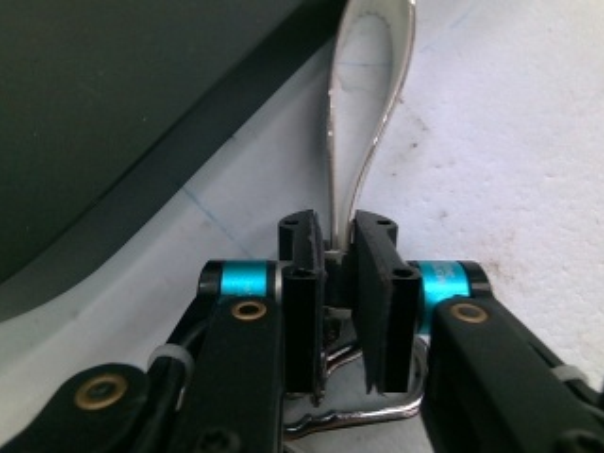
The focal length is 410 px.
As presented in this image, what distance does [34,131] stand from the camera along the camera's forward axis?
4.47 inches

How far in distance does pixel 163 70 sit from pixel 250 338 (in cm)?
8.9

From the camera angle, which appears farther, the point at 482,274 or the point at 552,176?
the point at 552,176

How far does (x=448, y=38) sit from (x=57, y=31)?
0.115 metres

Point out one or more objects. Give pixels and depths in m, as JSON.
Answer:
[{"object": "tray", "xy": [36, 142], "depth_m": 0.113}, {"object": "carabiner", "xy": [363, 114], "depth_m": 0.118}, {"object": "white foam mat", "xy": [555, 142], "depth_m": 0.118}]

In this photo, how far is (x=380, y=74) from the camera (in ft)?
0.393

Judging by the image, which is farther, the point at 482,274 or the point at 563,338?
the point at 563,338

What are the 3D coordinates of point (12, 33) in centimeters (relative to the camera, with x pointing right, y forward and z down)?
(-8.5, 11.7, -5.7)

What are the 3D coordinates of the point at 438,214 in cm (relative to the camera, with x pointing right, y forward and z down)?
(3.8, 11.4, -0.3)

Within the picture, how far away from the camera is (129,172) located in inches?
3.37

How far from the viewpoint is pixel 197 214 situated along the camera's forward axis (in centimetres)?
11.3

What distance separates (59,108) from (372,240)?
96 millimetres

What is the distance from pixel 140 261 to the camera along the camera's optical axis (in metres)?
0.111

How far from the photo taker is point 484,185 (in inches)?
4.55

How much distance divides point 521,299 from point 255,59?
93mm

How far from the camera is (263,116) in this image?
0.117 meters

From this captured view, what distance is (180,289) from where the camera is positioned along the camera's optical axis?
0.360ft
